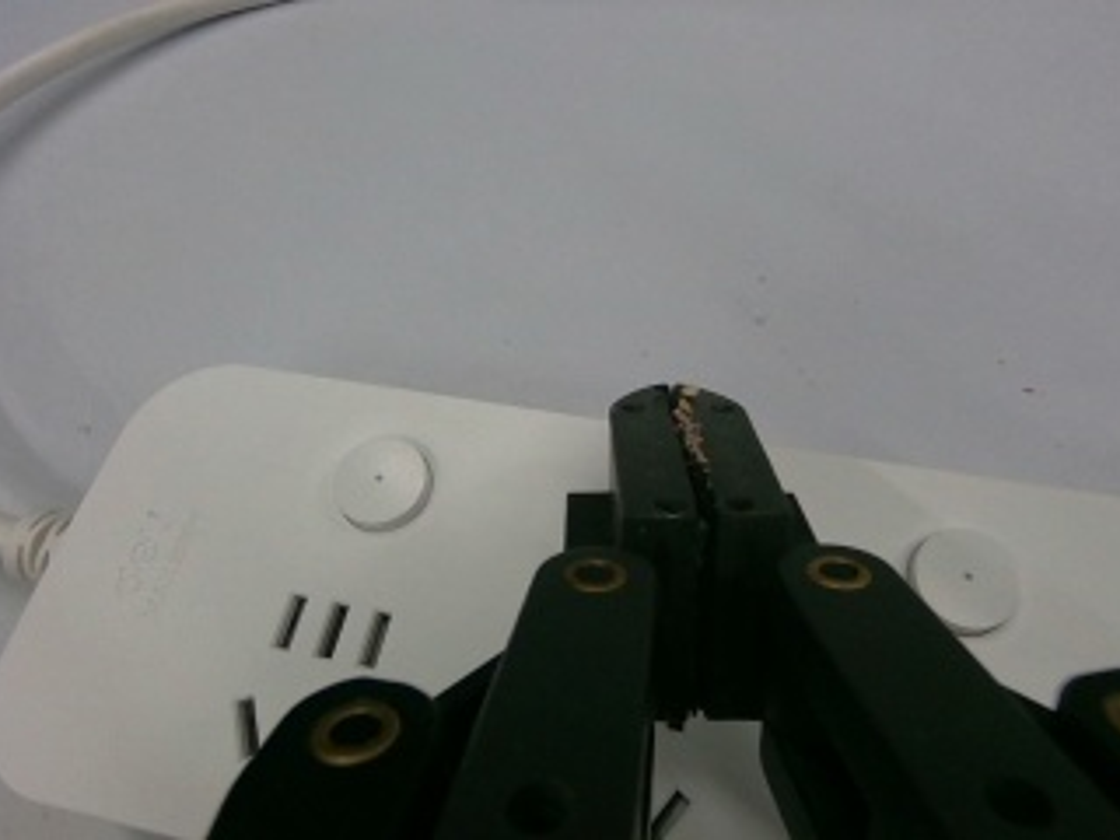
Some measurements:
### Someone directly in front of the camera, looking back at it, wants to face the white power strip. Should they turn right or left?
Right

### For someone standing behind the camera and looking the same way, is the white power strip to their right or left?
Left

